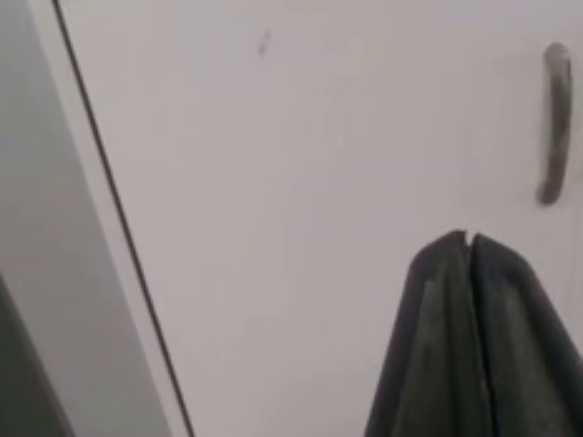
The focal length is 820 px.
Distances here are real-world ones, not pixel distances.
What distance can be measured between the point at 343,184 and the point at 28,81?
13.52 inches

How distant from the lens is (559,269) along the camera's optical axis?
48.1cm

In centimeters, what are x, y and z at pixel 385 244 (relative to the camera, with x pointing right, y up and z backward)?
(5.3, -1.5, -45.2)

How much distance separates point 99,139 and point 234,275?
10.3 centimetres

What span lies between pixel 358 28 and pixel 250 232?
0.398 ft

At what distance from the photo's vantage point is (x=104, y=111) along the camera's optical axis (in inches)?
15.51

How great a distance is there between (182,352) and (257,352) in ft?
0.142

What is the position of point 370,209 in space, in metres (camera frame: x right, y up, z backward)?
(0.043, 0.004, -0.438)

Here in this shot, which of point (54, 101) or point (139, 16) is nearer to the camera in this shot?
point (139, 16)

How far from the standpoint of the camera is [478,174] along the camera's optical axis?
1.419ft

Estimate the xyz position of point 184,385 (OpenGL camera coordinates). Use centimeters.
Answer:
(-6.2, -10.1, -49.6)

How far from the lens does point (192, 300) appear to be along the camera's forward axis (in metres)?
0.460

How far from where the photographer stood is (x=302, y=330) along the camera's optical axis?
480mm

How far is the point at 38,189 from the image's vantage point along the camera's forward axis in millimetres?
726

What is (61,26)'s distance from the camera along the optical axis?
1.214 feet

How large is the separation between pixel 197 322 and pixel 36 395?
402mm

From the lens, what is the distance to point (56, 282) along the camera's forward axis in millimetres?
780

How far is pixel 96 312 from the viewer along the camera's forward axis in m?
0.803

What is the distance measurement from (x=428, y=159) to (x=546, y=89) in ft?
0.226
